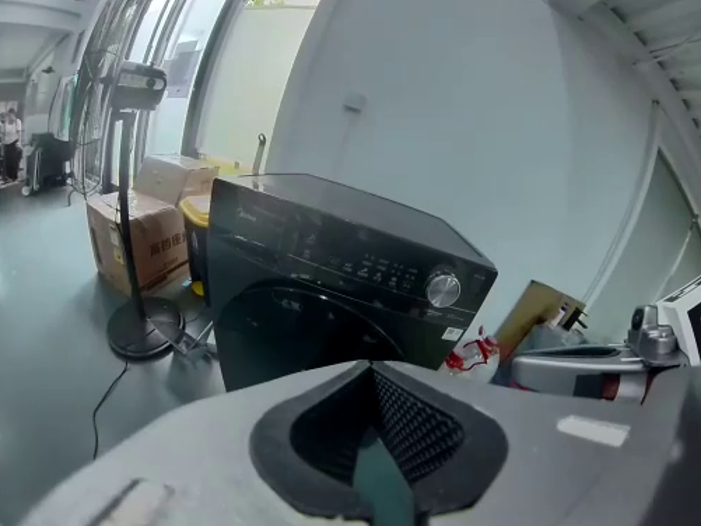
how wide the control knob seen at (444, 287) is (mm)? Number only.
60
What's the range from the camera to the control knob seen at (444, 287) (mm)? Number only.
347
